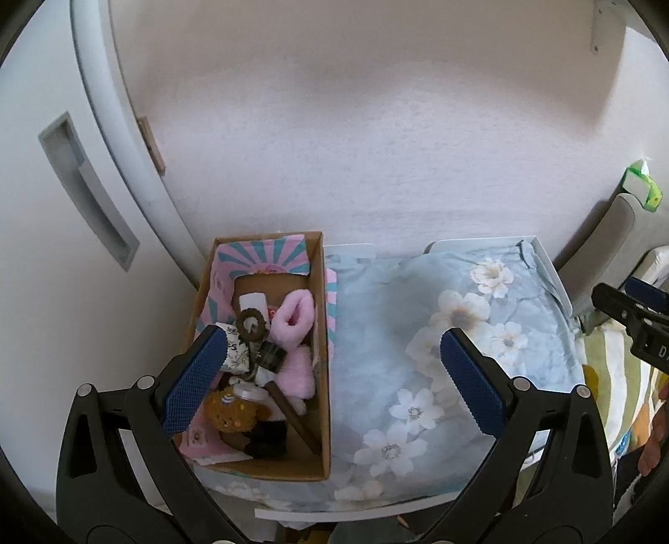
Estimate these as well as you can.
Looking at this photo, what's the depth of pixel <117, 316>?
24.2 centimetres.
What's the range from the camera to pixel <168, 386>?
6.4 centimetres.
how far away is pixel <202, 167> from the camera in this shot
28.1 centimetres.
Are the camera and pixel <397, 108> less than 40 centimetres apart? Write 1 for yes and 0 for no.
1
